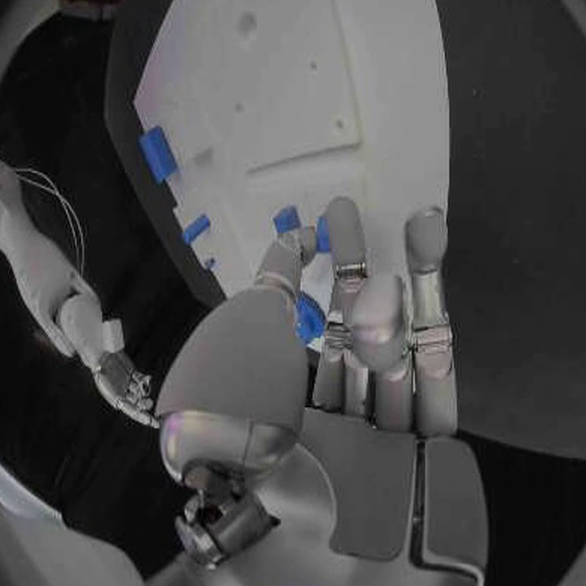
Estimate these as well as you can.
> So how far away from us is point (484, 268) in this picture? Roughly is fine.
~99 millimetres
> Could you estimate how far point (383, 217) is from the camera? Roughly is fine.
~127 millimetres
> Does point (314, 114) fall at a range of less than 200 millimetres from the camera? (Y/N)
Y
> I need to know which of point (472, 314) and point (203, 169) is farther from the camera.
point (203, 169)
